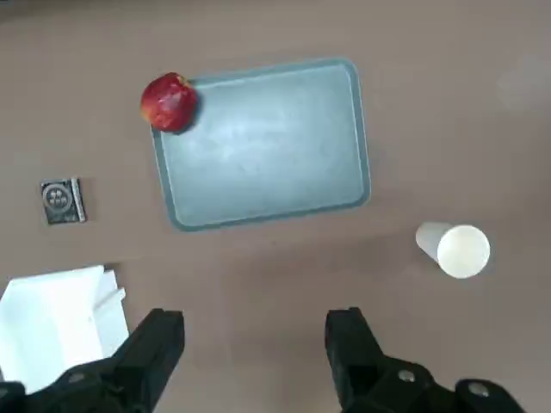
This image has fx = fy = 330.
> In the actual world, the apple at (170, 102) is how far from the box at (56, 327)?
0.452 metres
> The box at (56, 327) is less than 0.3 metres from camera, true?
Nope
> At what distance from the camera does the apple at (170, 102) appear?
0.512 metres
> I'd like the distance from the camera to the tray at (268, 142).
0.563 metres
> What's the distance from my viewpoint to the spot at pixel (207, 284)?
0.596 metres
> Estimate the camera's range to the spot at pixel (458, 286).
0.601 metres
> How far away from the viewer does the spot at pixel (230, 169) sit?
0.568 metres
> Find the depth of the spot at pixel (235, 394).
0.624 metres
